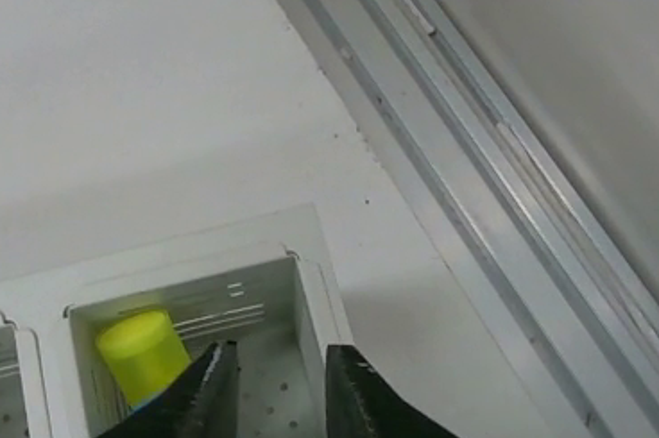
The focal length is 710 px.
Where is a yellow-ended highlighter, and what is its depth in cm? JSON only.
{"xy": [144, 351], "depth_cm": 23.4}
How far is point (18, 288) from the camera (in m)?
0.221
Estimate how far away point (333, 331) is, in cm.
21.6
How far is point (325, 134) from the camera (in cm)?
38.1
